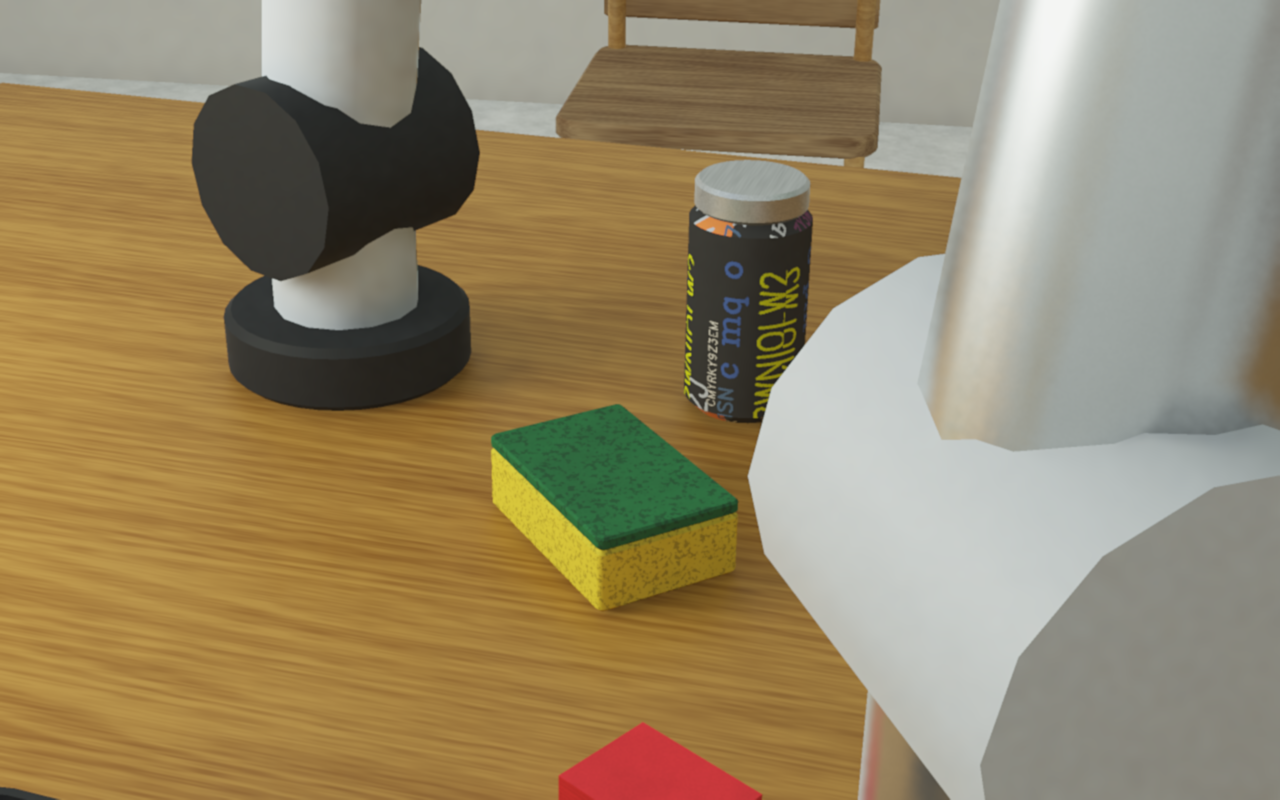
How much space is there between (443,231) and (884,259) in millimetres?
283

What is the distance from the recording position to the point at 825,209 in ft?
3.74

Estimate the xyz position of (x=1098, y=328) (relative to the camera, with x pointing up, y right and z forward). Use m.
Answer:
(0.013, 0.086, 0.318)

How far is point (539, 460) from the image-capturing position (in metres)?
0.74

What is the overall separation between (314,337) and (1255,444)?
0.61 m

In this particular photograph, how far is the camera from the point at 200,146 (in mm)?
845

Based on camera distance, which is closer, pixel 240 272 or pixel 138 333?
pixel 138 333

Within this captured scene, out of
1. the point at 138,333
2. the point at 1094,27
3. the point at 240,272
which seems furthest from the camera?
the point at 240,272

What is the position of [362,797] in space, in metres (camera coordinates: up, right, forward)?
(-0.140, -0.098, 0.597)

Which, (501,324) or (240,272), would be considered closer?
(501,324)

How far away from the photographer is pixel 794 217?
812 mm

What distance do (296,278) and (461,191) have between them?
97 millimetres

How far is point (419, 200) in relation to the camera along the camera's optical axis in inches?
33.72

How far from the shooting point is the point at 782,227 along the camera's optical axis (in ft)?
2.66

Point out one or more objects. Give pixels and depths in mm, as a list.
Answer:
- jar (745,285): 817 mm

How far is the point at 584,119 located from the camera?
2291 millimetres

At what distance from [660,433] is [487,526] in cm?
12.1

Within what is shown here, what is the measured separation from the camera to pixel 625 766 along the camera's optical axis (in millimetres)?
545
